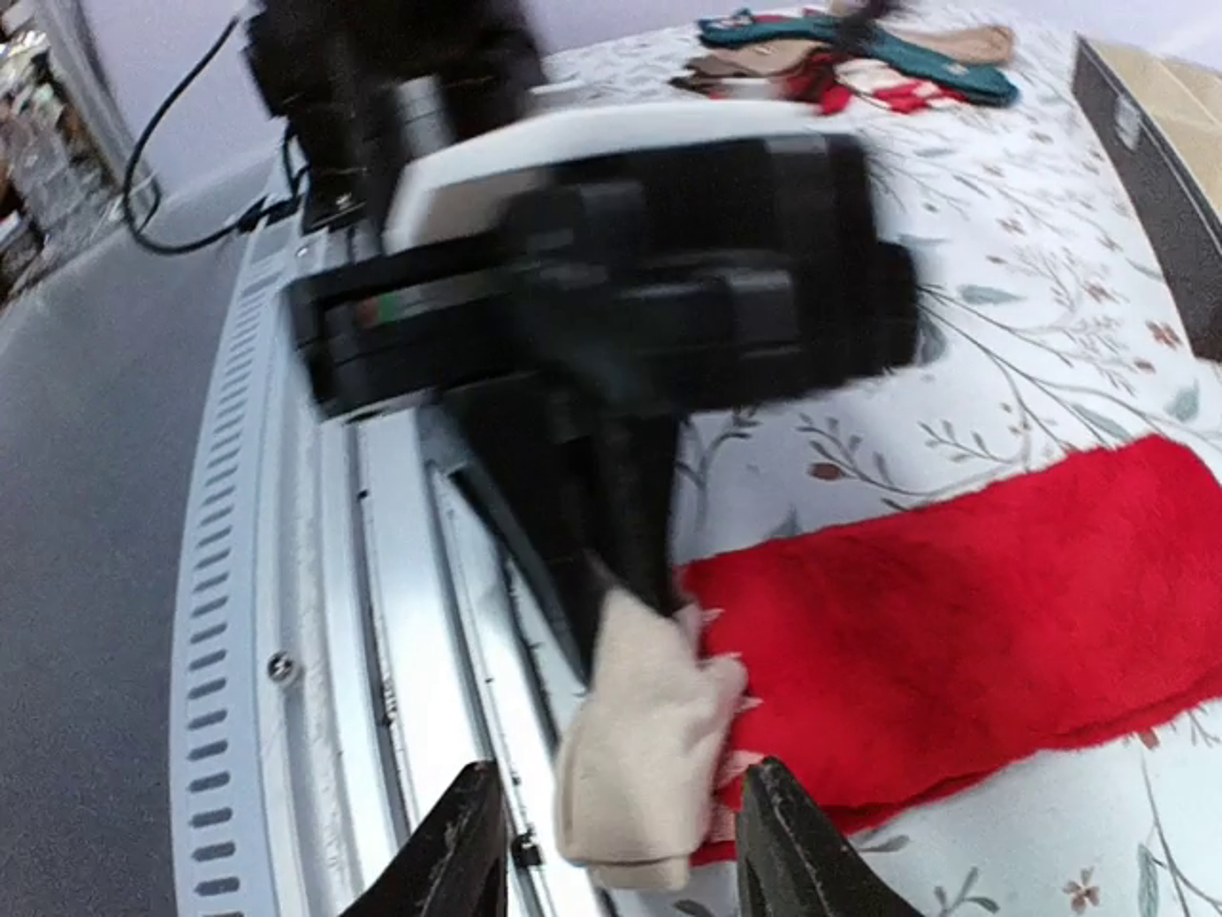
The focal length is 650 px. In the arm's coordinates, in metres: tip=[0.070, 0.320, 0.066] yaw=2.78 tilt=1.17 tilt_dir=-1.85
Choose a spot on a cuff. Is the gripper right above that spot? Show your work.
Cuff: pixel (640, 874)
Spot straight below the gripper: (651, 814)
Offset right in the image ≈ -0.003 m
Offset up in the image ≈ -0.012 m
Image right, in the arm's axes = (cos(yaw), sin(yaw)) = (cos(2.78), sin(2.78)) = (-0.935, 0.354)
Image up, in the arm's axes = (-sin(yaw), cos(yaw)) = (-0.354, -0.935)
Move = offset right × image right + offset up × image up = -0.003 × (-0.935, 0.354) + (-0.012) × (-0.354, -0.935) = (0.007, 0.010) m
Goal = tip + move = (0.070, 0.320) + (0.007, 0.010) = (0.077, 0.330) m
Distance to move = √(0.007² + 0.010²) = 0.012 m
Lined up (within 0.02 m)? 0.012 < 0.02, so yes
